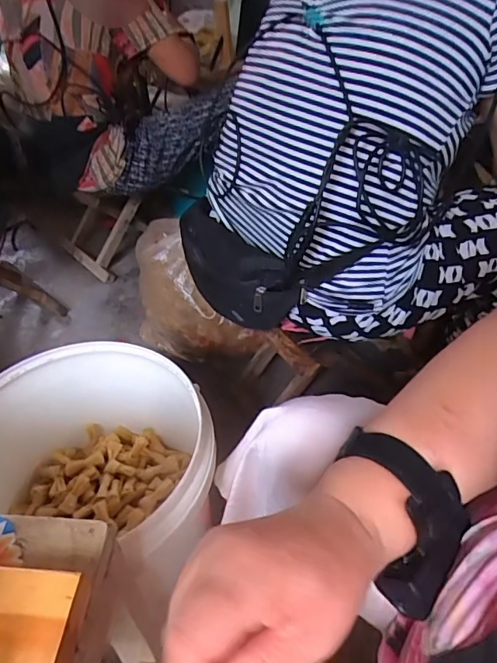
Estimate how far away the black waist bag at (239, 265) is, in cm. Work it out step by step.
Edge pixels: (179, 221), (292, 309)
True size ≈ 21.7 cm
Size in pixels = sqrt((292 - 179)^2 + (309 - 221)^2) = 143 px
Focal length ≈ 490 px
Depth = focal length * true size / size in pixels = 490 * 21.7 / 143 = 74.4 cm
